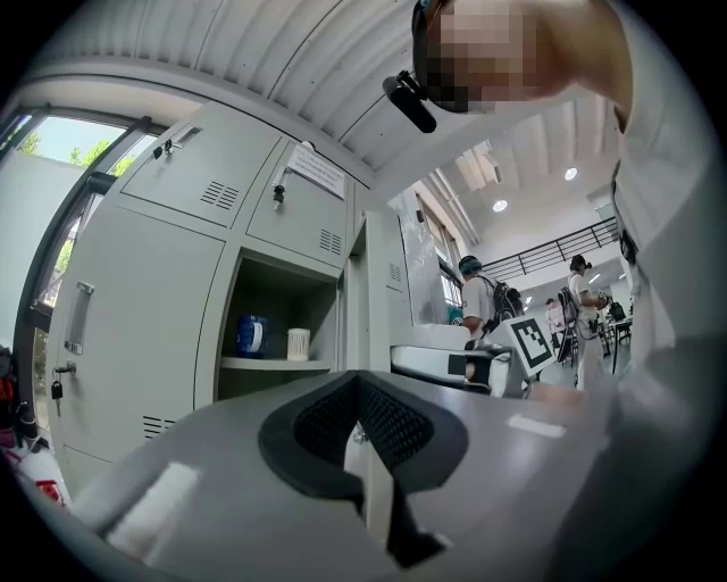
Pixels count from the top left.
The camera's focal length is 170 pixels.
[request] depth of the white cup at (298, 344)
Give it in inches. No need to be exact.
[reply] ~15 inches
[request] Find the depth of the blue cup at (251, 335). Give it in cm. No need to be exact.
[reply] ~31 centimetres
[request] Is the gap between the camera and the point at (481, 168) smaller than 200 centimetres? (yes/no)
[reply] no
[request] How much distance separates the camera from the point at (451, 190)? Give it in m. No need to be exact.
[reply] ~4.13 metres
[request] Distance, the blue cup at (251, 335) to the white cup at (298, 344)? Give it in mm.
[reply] ~111 millimetres
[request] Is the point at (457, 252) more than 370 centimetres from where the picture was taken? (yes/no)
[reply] yes
